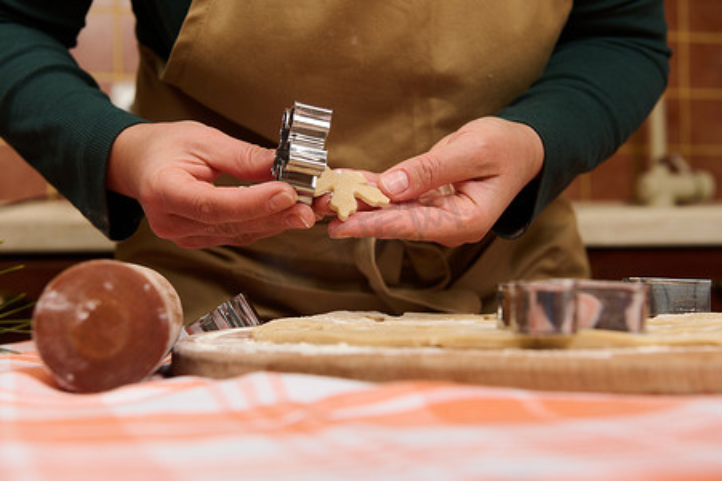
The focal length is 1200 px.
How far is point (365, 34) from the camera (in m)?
0.779
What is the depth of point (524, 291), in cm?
55.0
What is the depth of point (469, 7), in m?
0.797
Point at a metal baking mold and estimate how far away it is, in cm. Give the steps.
Position in the image: (570, 307)
Edge pixels: (498, 307), (645, 305)
Span in the image = sqrt((645 - 498)**2 + (307 - 305)**2) = 147 px
Physical span ~ 6.9 cm
Depth = focal length * physical span / span in the image = 1200 * 6.9 / 147 = 56.3 cm
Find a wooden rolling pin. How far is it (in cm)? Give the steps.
Position in the image: (106, 324)
Edge pixels: (37, 347), (180, 300)
Span in the image = sqrt((180 - 37)**2 + (347 - 300)**2) = 151 px
Physical span ~ 6.8 cm
Depth = focal length * physical span / span in the image = 1200 * 6.8 / 151 = 54.0 cm
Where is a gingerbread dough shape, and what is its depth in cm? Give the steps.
Position in the image: (348, 191)
Edge pixels: (316, 183), (388, 202)
Span in the image = sqrt((388 - 316)**2 + (202 - 183)**2) = 74 px
Physical span ~ 4.3 cm
Depth = focal length * physical span / span in the image = 1200 * 4.3 / 74 = 69.7 cm
